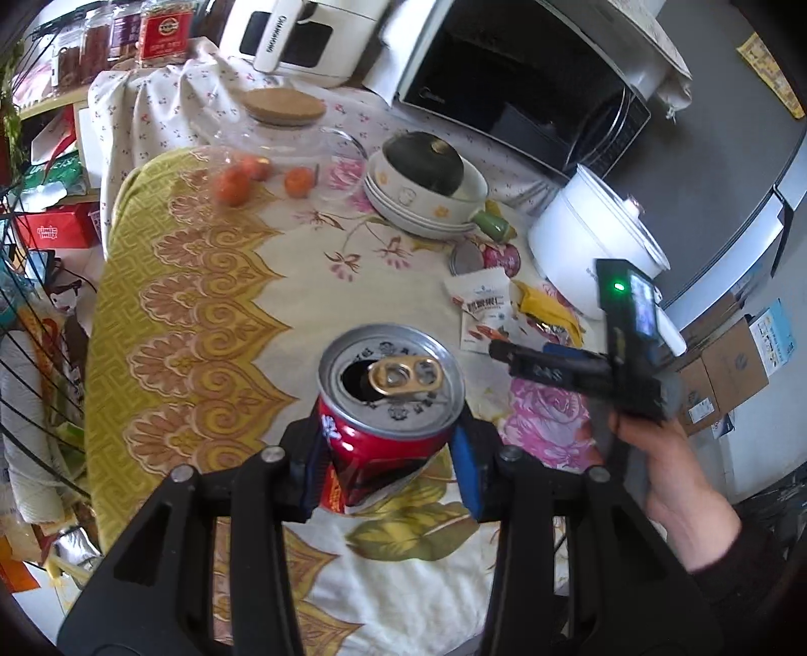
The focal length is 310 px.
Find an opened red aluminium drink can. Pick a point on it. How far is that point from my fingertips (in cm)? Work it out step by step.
Where the fingertips would meet: at (389, 399), depth ≈ 13.1 cm
Opened red aluminium drink can: at (389, 404), depth ≈ 8.9 cm
Ahead = object depth - fingertip depth = 8.9 - 13.1 = -4.2 cm
Right of the fingertips ≈ 0.0 cm
Down from the fingertips ≈ -0.9 cm
Total distance = sqrt(ahead^2 + right^2 + down^2) = sqrt((-4.2)^2 + 0.0^2 + (-0.9)^2) = 4.3 cm
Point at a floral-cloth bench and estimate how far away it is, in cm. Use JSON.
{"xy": [212, 313], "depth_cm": 22.4}
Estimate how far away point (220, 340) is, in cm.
21.5
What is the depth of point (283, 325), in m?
0.245
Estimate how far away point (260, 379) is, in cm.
21.3
